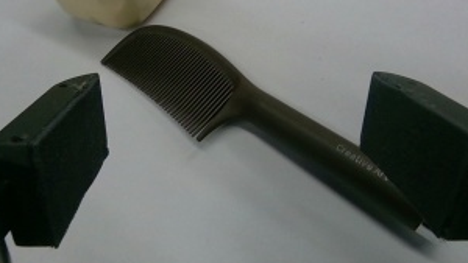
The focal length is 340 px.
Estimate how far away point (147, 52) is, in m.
0.230
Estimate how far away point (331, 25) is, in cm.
22.0
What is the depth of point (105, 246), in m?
0.167
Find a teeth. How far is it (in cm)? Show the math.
Position in the image: (167, 69)
Edges: (152, 96), (192, 47)
Size in the image = √((192 - 152)² + (96 - 47)²) = 63 px
True size ≈ 4.1 cm
Depth = focal length × true size / size in the image = 340 × 4.1 / 63 = 22.1 cm
